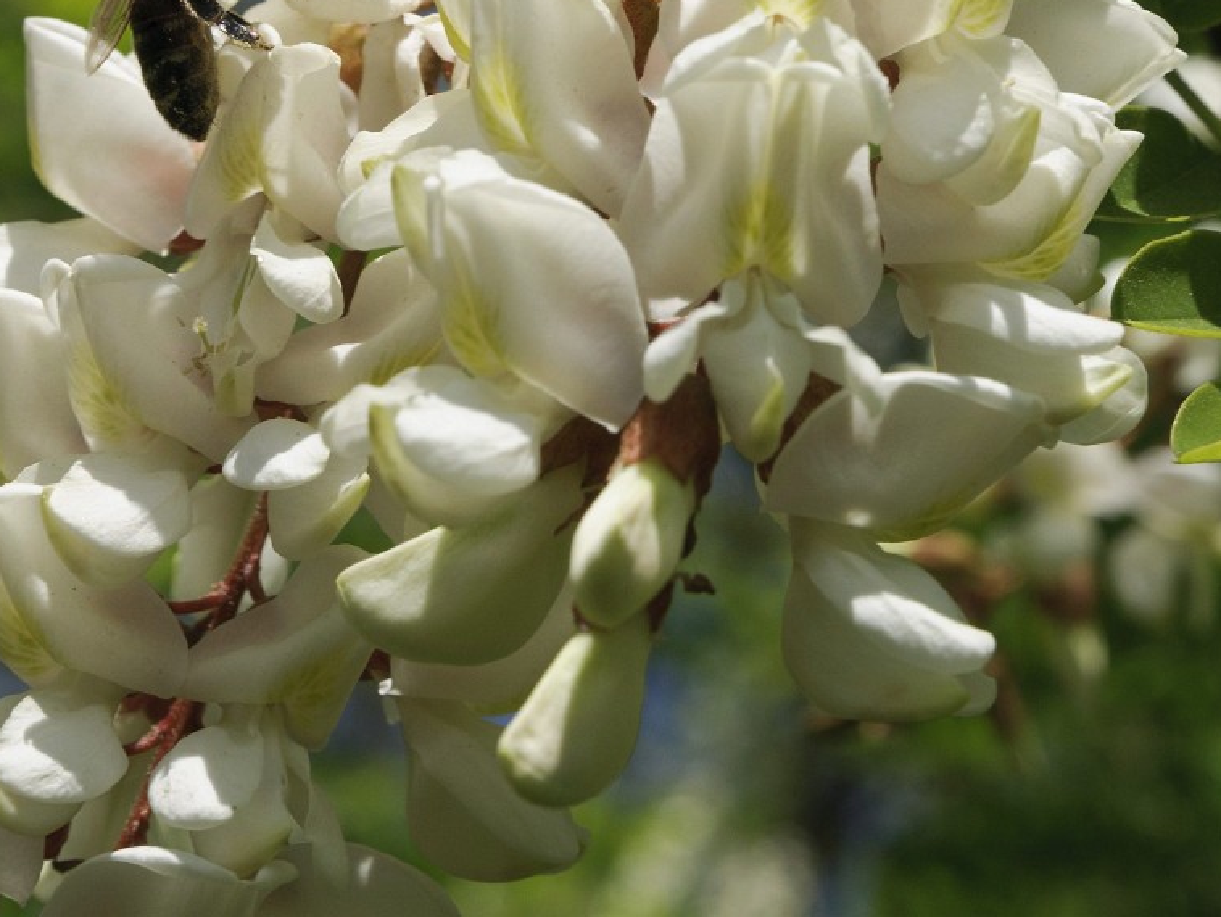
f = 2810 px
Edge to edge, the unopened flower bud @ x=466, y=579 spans 6 millimetres.
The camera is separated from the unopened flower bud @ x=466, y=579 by 119 millimetres.
